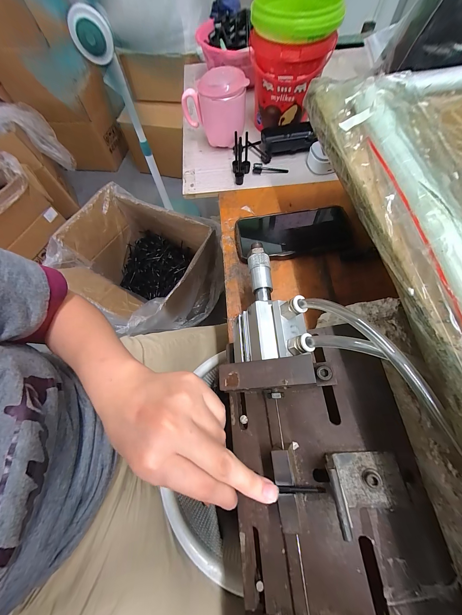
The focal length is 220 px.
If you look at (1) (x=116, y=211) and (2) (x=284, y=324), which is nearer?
(2) (x=284, y=324)

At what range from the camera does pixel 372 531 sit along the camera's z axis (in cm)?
16.0

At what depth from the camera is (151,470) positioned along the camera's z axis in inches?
4.93

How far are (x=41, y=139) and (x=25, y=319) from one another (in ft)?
4.876

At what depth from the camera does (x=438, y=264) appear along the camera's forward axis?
5.09 inches

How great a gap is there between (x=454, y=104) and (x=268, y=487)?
385mm

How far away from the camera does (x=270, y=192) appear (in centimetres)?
36.7

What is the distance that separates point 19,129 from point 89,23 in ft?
2.836

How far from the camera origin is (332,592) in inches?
6.12

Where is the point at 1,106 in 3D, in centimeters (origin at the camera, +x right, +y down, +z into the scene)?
(-113.6, -99.6, 107.5)

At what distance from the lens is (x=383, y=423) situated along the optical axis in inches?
7.03

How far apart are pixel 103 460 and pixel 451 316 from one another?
391 mm

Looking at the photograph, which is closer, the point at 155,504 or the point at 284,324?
the point at 284,324

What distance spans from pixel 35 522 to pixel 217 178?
51.1 centimetres

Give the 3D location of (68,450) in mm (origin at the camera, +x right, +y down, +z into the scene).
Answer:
(-184, 161, 246)

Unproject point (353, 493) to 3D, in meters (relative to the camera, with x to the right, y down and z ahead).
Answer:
(0.094, 0.143, 0.166)

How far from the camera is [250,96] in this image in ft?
1.615

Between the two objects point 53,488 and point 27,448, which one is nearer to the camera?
point 27,448

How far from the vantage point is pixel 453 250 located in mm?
126

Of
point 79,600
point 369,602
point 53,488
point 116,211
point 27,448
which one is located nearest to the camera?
point 369,602

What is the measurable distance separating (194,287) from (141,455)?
1.864 ft

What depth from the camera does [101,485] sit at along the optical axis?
28.1cm

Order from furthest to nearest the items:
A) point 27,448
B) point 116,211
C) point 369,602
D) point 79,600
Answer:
1. point 116,211
2. point 79,600
3. point 27,448
4. point 369,602
